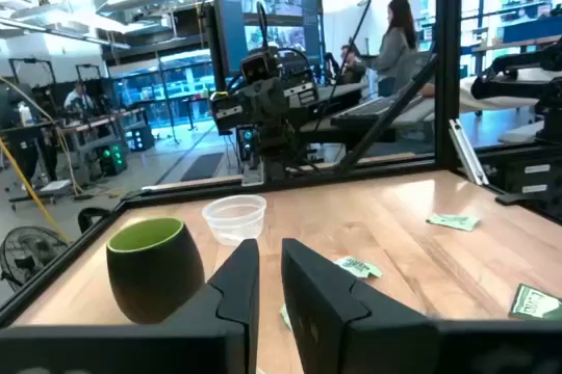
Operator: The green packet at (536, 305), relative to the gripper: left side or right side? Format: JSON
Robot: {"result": "right"}
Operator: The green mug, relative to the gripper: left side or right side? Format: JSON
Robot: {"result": "left"}
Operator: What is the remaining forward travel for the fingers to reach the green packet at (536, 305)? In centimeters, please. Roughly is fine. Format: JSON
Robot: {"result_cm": 16}
